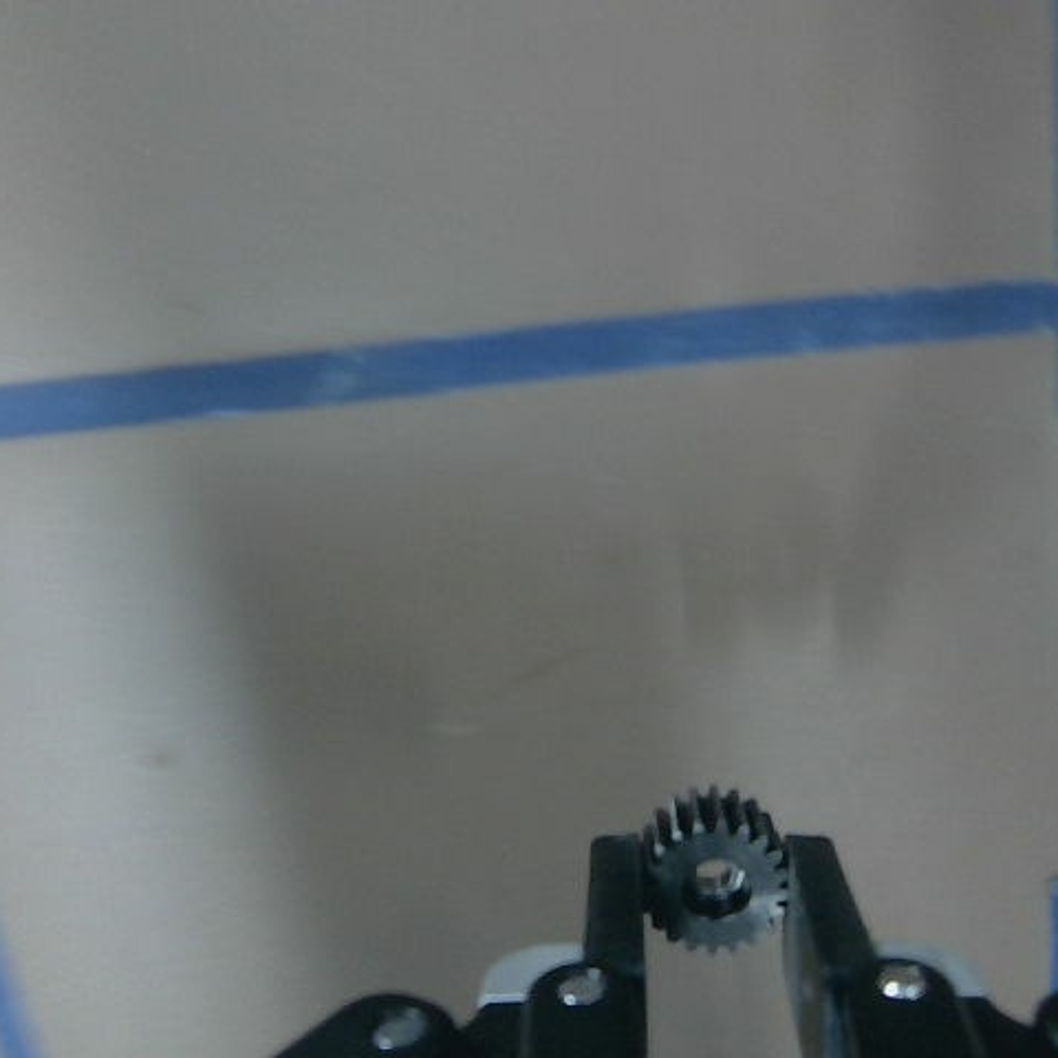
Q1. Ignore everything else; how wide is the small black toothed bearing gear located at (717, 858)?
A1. Approximately 20 millimeters.

